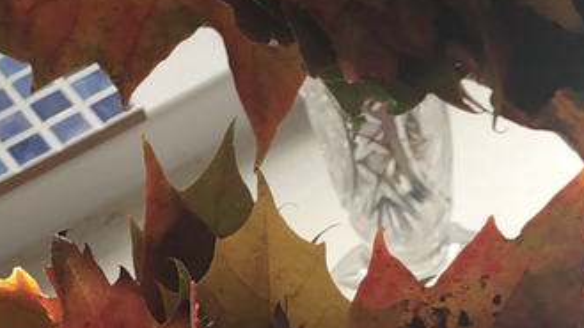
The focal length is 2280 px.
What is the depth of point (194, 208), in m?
0.608
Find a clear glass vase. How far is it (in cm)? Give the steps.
Pixel: (387, 178)
Opposite edges: (322, 80), (430, 275)
Size in pixels = √((430 − 322)² + (275 − 80)²) = 223 px
True size ≈ 7.8 cm
Depth = focal length × true size ÷ size in pixels = 2280 × 7.8 ÷ 223 = 79.7 cm
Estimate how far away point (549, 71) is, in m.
0.608
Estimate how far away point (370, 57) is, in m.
0.603
